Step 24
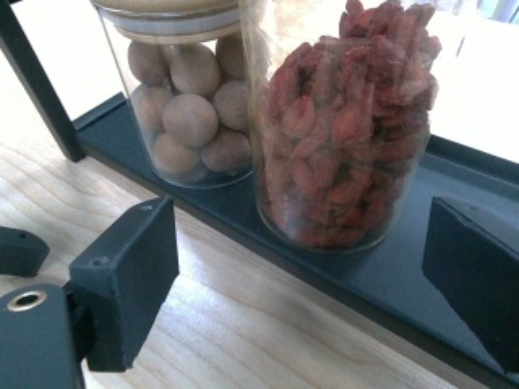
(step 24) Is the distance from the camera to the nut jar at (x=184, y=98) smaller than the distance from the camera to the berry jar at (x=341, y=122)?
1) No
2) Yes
1) No
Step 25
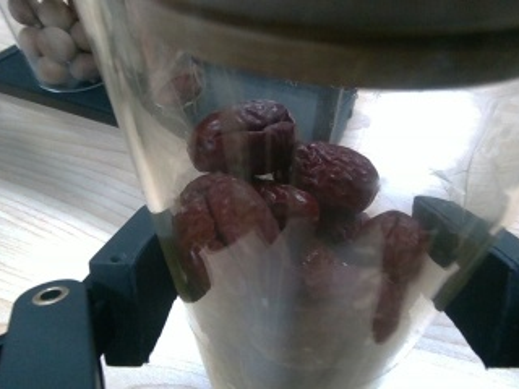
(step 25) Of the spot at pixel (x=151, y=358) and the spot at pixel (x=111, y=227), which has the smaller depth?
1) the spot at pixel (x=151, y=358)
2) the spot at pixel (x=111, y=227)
1) the spot at pixel (x=151, y=358)
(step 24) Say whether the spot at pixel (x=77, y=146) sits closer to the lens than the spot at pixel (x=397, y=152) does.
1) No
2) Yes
1) No
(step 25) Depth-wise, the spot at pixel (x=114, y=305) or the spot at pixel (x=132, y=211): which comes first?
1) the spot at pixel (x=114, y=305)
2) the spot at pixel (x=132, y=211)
1) the spot at pixel (x=114, y=305)
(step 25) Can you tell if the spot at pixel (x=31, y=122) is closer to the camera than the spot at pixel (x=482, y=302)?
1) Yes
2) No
2) No
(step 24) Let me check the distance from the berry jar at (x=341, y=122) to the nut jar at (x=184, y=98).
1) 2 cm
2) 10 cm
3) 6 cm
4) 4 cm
3) 6 cm
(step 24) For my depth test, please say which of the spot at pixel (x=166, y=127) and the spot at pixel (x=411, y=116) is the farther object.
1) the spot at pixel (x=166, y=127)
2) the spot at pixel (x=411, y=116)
1) the spot at pixel (x=166, y=127)
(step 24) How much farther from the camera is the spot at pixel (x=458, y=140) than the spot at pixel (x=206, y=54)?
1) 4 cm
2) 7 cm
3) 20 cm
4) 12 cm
2) 7 cm
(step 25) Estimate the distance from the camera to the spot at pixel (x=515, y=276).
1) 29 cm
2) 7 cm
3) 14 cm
2) 7 cm
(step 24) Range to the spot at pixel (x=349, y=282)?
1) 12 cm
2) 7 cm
1) 12 cm
